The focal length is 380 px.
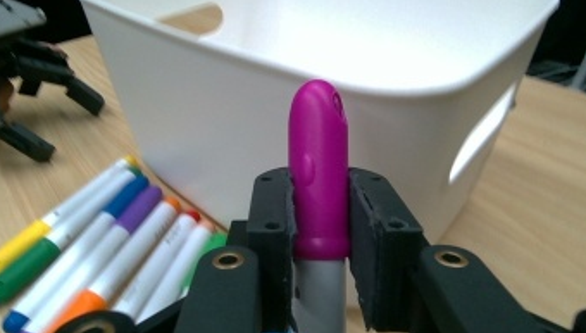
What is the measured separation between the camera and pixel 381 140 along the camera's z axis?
13.1cm

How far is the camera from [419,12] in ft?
0.886

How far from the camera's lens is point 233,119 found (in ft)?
0.582

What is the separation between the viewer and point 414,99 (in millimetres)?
119

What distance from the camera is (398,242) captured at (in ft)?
0.216

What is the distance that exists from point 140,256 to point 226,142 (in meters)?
0.110

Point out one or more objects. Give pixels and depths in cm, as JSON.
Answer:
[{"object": "bin", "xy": [268, 130], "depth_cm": 16.4}, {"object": "marker", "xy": [319, 163], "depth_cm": 9.0}]

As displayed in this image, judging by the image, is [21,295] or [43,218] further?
[43,218]

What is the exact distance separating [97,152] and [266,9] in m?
0.210

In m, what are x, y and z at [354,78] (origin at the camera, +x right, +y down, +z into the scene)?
(0.054, -0.078, 0.333)

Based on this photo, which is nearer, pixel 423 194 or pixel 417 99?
pixel 417 99

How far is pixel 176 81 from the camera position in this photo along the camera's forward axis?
0.636 feet

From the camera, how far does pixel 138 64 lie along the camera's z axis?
214 millimetres

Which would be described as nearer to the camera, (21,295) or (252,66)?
(252,66)

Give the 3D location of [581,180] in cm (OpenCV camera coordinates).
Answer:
(23.7, 1.1, 30.9)

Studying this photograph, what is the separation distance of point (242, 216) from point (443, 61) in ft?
0.597

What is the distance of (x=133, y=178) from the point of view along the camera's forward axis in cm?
30.0

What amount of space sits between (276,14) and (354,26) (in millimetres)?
83
